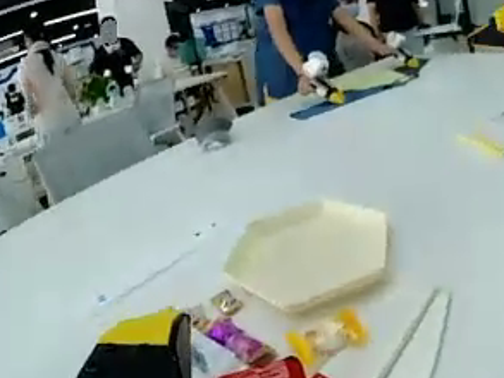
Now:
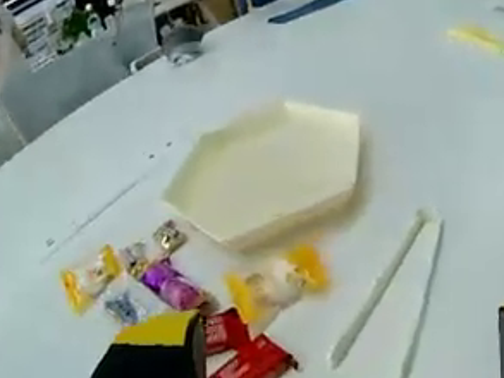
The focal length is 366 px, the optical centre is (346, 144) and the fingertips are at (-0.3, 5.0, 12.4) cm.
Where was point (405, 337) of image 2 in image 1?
[425, 373]
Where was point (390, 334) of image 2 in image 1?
[414, 371]
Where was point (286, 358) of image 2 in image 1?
out of view
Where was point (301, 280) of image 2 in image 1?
[347, 335]
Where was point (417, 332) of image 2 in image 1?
[434, 369]
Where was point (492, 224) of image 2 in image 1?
[489, 294]
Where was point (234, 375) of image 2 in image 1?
out of view
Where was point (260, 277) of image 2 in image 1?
[315, 333]
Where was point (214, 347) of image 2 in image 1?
out of view
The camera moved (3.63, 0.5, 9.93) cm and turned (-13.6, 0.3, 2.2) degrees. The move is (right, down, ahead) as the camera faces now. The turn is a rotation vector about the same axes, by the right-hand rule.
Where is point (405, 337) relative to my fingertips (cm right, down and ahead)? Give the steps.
Same point in image 1: (425, 373)
Lens distortion: too large to triangulate
Estimated depth ≈ 20.5 cm
Right of the camera ≈ 3.7 cm
Down from the camera ≈ 12.2 cm
From the fingertips = (right, down, depth) − fingertips = (3.7, 12.2, 20.5) − (-0.3, 5.0, 12.4) = (4.0, 7.2, 8.1) cm
Is that point where the fingertips would close? no
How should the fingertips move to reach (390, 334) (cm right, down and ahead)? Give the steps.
Same point in image 1: (414, 371)
Lens distortion: too large to triangulate
Estimated depth ≈ 21.0 cm
Right of the camera ≈ 2.8 cm
Down from the camera ≈ 12.1 cm
From the fingertips = (right, down, depth) − fingertips = (2.8, 12.1, 21.0) − (-0.3, 5.0, 12.4) = (3.1, 7.1, 8.6) cm
Is that point where the fingertips would close? no
